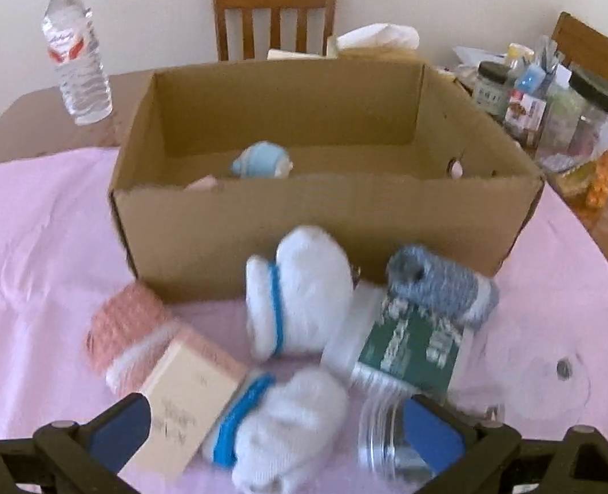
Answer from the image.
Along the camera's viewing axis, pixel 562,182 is 0.442 meters out.
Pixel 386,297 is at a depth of 0.265 meters.
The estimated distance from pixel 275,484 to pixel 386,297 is 0.132 meters.
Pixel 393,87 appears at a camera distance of 0.436 meters.
